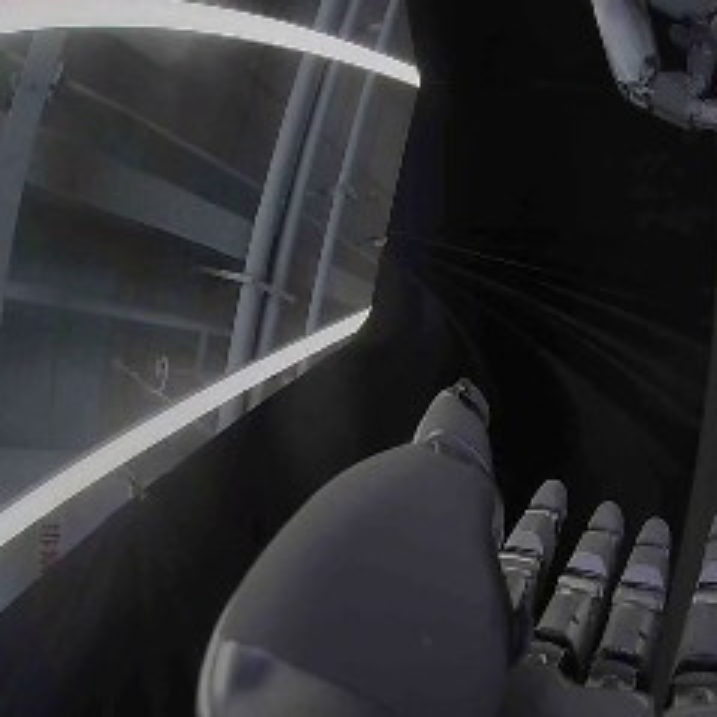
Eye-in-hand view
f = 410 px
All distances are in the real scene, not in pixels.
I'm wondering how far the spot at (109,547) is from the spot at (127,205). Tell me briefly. Somewhere around 1.68 metres.
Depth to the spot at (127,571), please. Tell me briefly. Around 0.73 metres.
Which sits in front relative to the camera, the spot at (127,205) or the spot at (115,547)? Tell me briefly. The spot at (115,547) is closer.
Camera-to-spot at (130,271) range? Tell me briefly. Close to 2.24 metres.
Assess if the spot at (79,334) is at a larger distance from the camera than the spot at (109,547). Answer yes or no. Yes.
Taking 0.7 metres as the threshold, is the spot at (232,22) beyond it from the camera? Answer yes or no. Yes.
